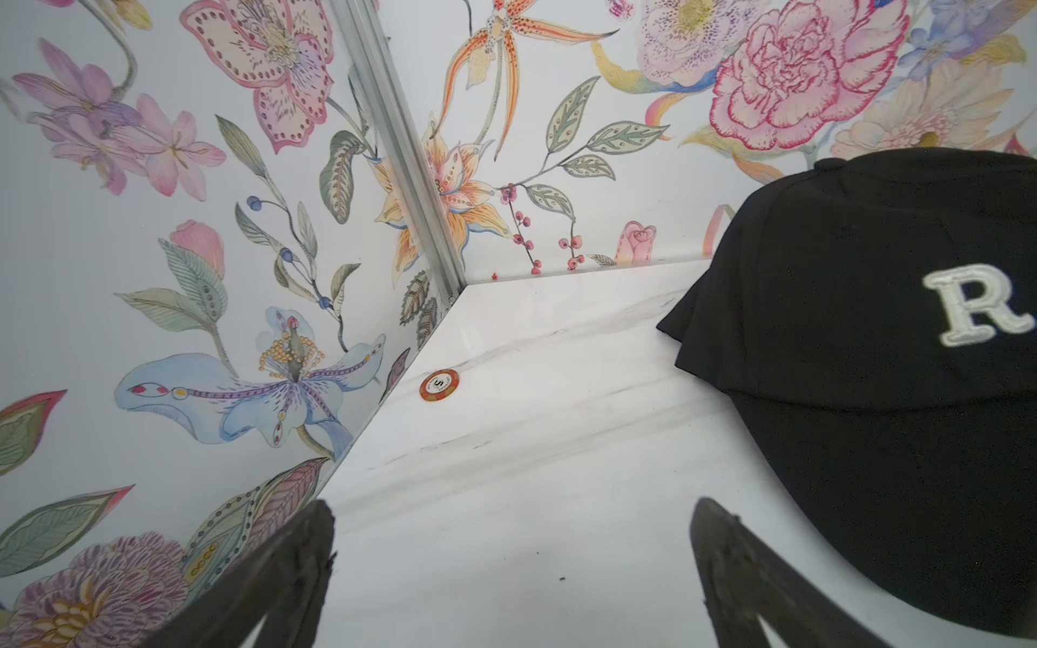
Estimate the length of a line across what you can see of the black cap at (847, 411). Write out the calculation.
Physical size ≈ 20.7 cm
Endpoints: (847, 162), (847, 559)
Size in the image = 559 - 162 = 397 px
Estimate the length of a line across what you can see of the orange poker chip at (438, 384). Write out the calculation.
Physical size ≈ 3.9 cm
Endpoints: (422, 396), (457, 373)
Size in the image = √((457 - 422)² + (396 - 373)²) = 42 px
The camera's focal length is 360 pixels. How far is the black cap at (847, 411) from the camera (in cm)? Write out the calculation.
Distance = focal length · physical size / size in the image = 360 · 20.7 / 397 = 18.8 cm
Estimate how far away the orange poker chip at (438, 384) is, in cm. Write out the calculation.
Distance = focal length · physical size / size in the image = 360 · 3.9 / 42 = 33.4 cm
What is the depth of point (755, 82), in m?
0.37
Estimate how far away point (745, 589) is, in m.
0.07
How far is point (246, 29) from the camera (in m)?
0.32
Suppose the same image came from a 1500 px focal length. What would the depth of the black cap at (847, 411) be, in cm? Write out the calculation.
Distance = focal length · physical size / size in the image = 1500 · 20.7 / 397 = 78.2 cm
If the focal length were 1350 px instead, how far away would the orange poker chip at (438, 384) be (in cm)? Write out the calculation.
Distance = focal length · physical size / size in the image = 1350 · 3.9 / 42 = 125.4 cm
